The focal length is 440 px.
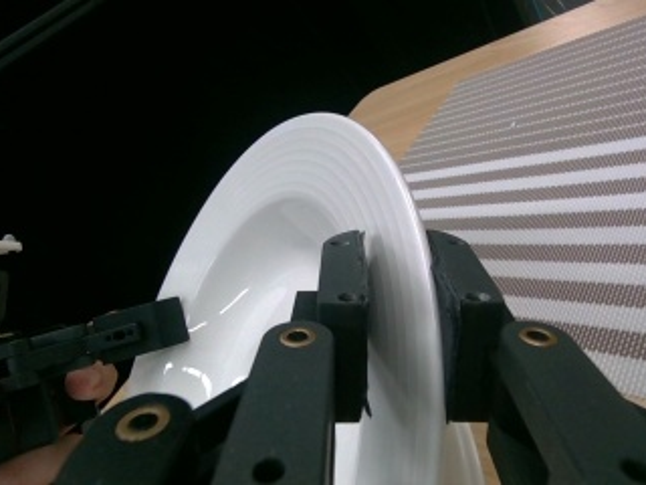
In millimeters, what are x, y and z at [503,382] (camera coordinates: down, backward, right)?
(23, -68, 29)

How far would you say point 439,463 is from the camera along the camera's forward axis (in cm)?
7.2

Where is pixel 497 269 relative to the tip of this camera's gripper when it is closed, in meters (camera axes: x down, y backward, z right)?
(0.008, -0.118, 0.076)

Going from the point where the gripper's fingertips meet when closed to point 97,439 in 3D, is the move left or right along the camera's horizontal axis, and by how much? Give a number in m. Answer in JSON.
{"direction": "left", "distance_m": 0.045}

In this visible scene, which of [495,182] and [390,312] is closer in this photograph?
[390,312]

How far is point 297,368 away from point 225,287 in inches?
6.51

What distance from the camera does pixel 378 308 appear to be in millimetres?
98

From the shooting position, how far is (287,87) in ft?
4.243

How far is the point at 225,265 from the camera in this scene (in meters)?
0.222

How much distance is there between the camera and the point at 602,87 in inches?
10.96

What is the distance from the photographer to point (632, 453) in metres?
0.046

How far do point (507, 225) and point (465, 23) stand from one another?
1257 millimetres

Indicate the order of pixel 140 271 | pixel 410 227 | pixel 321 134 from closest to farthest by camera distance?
pixel 410 227
pixel 321 134
pixel 140 271

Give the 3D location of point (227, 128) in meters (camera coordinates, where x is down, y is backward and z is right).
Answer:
(-0.307, -1.200, -0.255)

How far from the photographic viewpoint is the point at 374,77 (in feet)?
4.766

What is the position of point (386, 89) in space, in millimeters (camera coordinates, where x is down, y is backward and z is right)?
(-208, -593, 87)

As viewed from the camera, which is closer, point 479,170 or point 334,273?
point 334,273

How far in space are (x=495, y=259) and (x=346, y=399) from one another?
0.182 metres

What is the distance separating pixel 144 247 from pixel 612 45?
3.463 ft

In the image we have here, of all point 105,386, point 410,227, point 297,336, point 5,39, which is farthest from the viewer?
point 5,39

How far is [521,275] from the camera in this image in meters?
0.216

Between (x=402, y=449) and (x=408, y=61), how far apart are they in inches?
59.46

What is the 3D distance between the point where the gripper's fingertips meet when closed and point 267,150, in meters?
0.110

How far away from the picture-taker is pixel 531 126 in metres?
0.302

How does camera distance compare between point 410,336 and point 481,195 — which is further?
point 481,195

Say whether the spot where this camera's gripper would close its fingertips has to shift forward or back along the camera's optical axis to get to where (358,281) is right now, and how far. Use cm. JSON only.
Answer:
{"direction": "back", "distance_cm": 2.8}

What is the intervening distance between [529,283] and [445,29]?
1.321 metres
